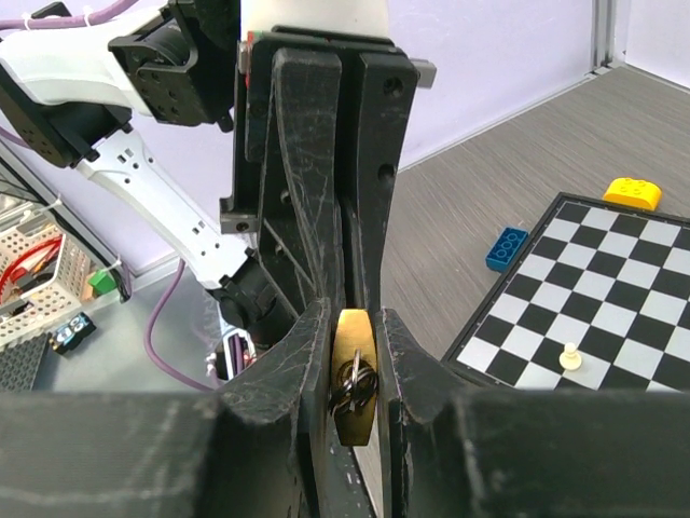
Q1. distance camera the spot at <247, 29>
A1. 0.174 meters

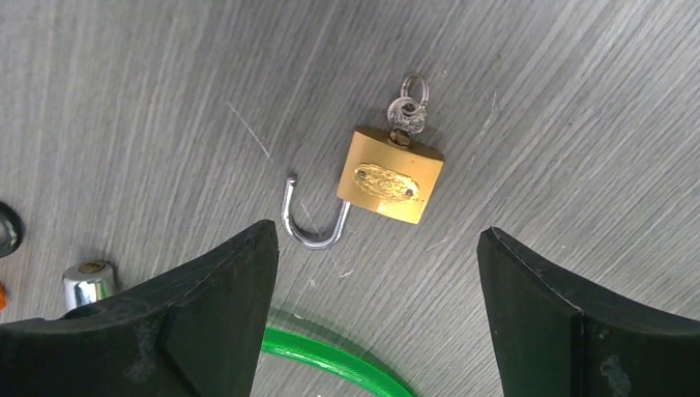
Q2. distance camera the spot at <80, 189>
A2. 0.225 meters

